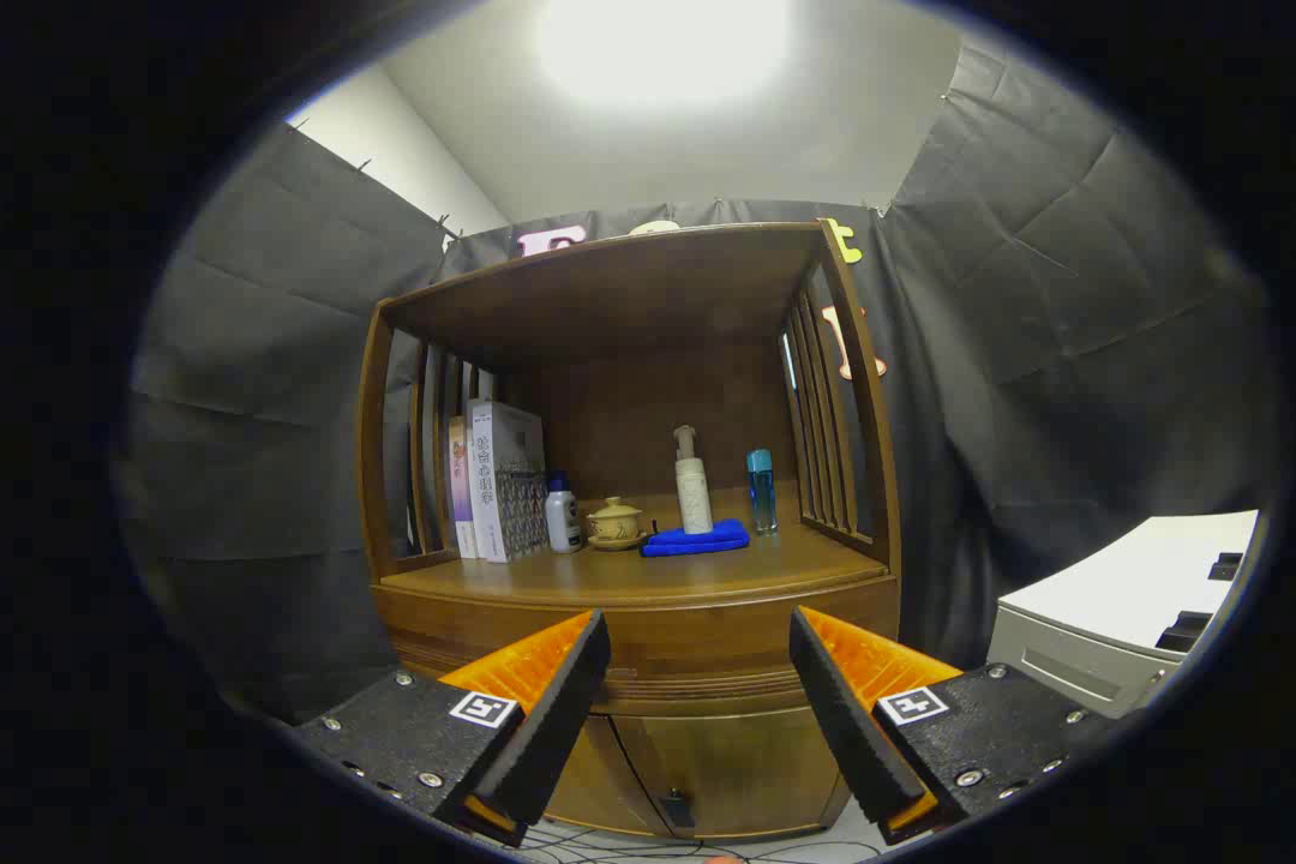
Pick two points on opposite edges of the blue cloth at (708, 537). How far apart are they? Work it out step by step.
True size: about 13.7 cm
Edges: (643, 548), (746, 531)
Size in the image = sqrt((746 - 643)^2 + (548 - 531)^2) = 104 px
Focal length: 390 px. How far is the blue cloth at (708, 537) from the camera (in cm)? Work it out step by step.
Distance = focal length * true size / size in the image = 390 * 13.7 / 104 = 51.4 cm
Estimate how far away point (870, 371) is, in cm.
30.0
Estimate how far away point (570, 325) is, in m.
0.53
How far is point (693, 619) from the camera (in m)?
0.29
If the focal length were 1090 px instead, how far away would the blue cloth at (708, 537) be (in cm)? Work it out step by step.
Distance = focal length * true size / size in the image = 1090 * 13.7 / 104 = 143.6 cm
